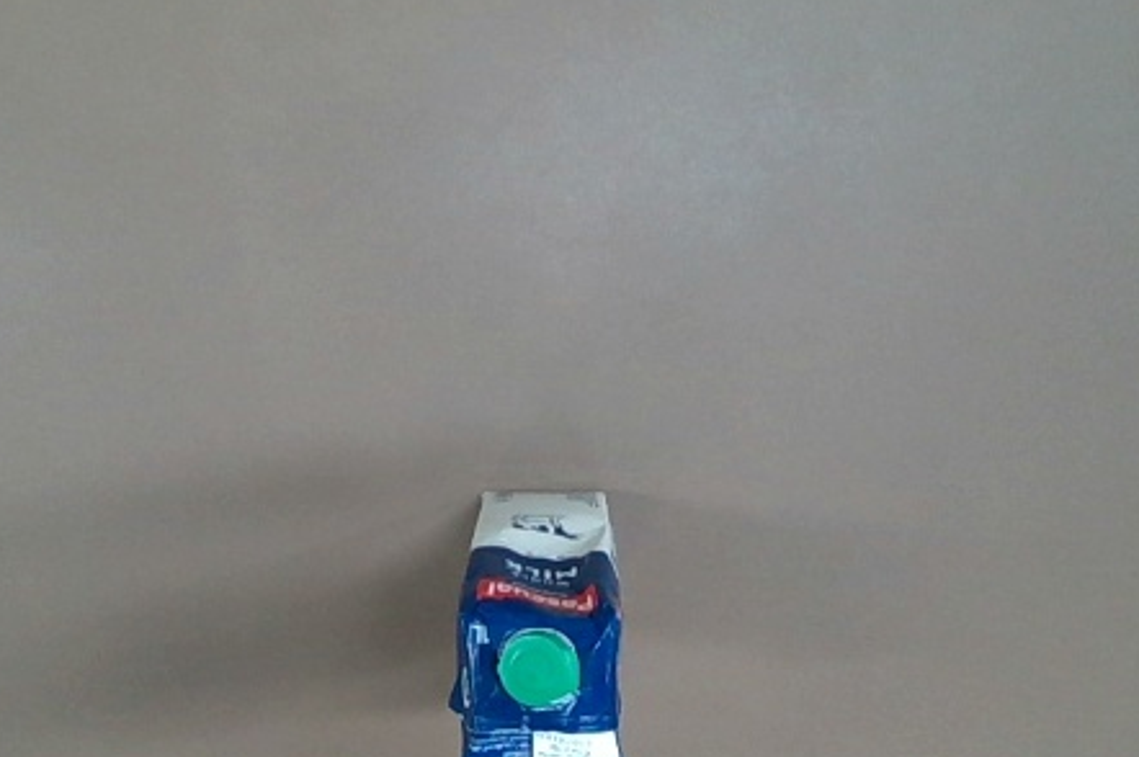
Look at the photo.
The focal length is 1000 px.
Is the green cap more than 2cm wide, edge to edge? yes
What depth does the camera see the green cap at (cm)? The depth is 42.1cm.
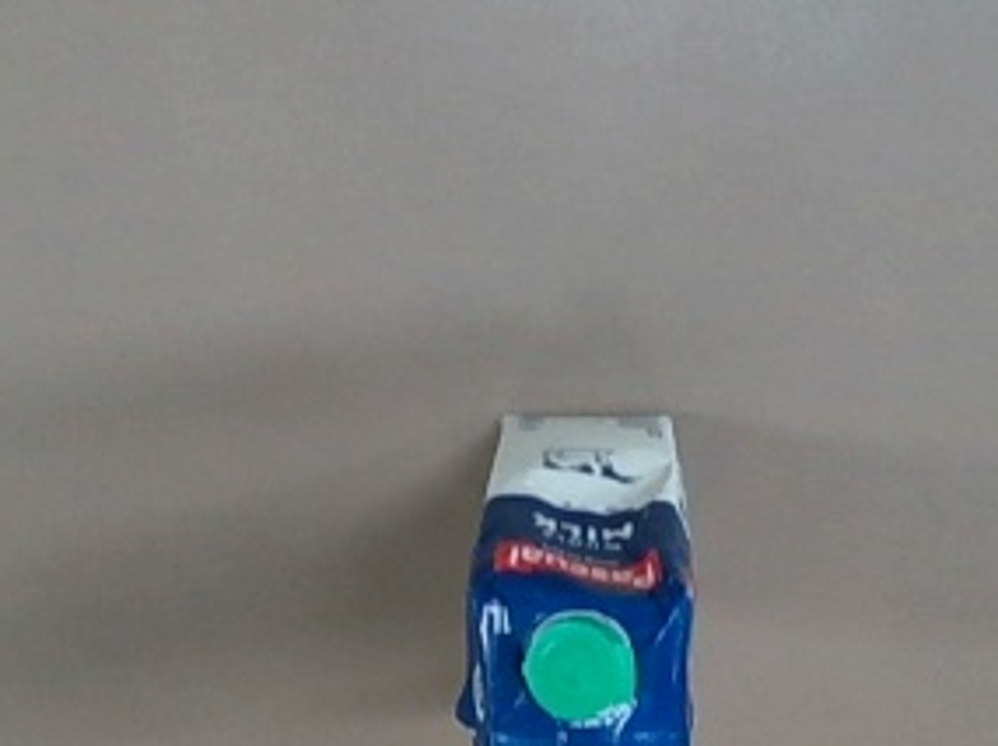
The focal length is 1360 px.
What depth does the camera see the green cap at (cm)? The depth is 41.4cm.
